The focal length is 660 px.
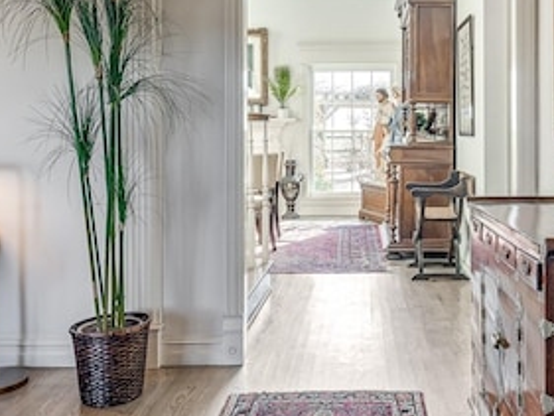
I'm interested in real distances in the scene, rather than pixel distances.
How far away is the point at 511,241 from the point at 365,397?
4.92ft

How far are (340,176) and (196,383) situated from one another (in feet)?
19.6

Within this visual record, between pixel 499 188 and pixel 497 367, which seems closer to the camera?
pixel 497 367

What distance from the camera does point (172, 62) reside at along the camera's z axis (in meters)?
3.37

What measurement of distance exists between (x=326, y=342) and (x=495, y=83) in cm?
222

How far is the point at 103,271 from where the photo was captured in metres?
3.38

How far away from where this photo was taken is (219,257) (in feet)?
11.3

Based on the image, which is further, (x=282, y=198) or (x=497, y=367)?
(x=282, y=198)

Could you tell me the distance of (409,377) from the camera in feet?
10.4

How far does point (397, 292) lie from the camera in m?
4.80

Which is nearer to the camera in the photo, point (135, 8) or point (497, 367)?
point (497, 367)

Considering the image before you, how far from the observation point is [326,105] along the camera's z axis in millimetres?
8901

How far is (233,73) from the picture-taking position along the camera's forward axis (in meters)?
3.34

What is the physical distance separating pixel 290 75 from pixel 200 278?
580 centimetres

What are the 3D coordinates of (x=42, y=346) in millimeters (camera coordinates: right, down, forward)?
(-1161, 677, 3639)

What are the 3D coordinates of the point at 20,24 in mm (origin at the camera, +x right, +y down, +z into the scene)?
(-1278, -938, 3458)

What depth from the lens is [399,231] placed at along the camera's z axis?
5912mm

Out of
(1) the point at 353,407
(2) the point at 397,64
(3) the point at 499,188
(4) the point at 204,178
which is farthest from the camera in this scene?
(2) the point at 397,64

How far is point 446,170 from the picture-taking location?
5.88 meters

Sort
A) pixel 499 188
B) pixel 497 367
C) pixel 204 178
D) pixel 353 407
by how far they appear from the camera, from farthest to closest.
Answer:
pixel 499 188 > pixel 204 178 > pixel 353 407 > pixel 497 367

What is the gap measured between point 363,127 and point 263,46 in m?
1.73

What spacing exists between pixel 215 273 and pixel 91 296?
25.4 inches

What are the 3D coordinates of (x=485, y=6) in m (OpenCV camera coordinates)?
(1.48, -1.42, 4.43)
